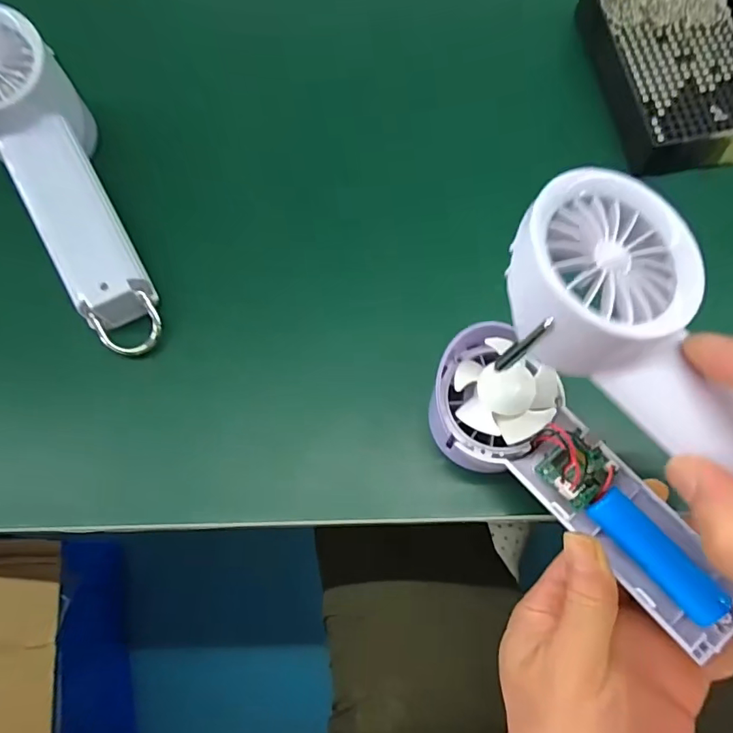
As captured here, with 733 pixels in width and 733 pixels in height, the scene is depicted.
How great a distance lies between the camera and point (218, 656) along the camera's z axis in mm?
903

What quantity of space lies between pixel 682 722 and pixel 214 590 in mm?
883

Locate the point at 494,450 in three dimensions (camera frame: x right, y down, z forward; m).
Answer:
(0.061, 0.042, 0.235)

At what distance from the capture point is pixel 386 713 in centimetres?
33.3

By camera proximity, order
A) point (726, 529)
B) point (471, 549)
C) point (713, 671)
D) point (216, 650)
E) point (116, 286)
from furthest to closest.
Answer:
point (216, 650) → point (471, 549) → point (116, 286) → point (713, 671) → point (726, 529)

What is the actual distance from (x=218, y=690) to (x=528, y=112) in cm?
101.7

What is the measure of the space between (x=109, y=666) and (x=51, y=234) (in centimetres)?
75.8

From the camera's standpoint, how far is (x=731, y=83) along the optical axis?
332mm

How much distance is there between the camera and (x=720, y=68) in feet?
1.105

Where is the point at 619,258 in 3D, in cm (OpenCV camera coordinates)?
(8.4, -3.4, 17.1)

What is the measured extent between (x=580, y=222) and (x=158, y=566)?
873 mm

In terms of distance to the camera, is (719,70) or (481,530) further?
(481,530)

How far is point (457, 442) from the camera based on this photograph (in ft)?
0.779

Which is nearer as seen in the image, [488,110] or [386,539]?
[488,110]

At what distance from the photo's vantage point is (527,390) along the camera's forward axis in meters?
0.228

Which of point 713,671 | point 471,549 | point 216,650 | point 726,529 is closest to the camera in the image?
point 726,529

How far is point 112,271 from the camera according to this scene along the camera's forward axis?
0.917ft

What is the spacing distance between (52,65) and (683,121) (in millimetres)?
365

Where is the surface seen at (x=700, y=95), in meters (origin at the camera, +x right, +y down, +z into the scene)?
(0.205, -0.161, 0.331)

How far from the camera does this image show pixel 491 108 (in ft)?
1.229

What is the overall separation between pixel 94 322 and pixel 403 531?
0.327m

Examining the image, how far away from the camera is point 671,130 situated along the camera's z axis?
1.053 ft

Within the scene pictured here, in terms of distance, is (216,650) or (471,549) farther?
(216,650)
